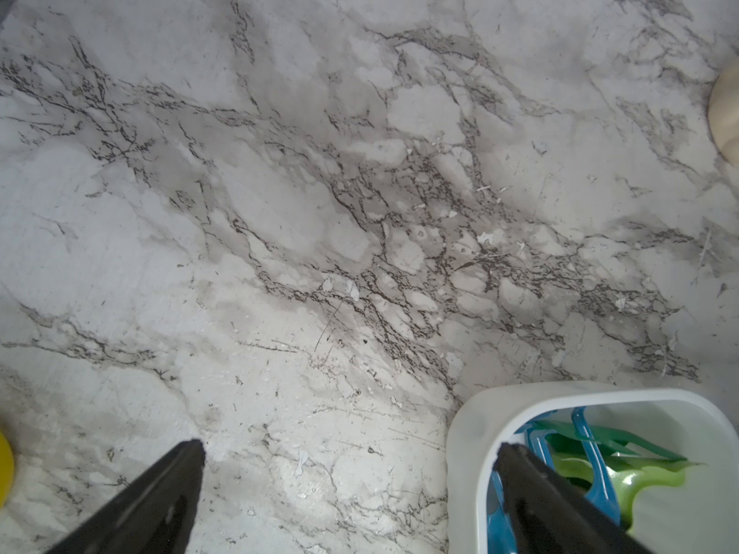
Looking at this photo, what's the depth of the surface at [246, 111]? Use inches. A rough figure will do. Format: JSON

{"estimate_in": 8}

what is distance of the surface at [291, 516] to the camera
Use inches. A rough figure will do. Format: JSON

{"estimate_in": 8}

Measure the surface at [403, 407] to the surface at [615, 84], straight line. Use inches. A rough figure will do. Format: JSON

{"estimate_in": 11}

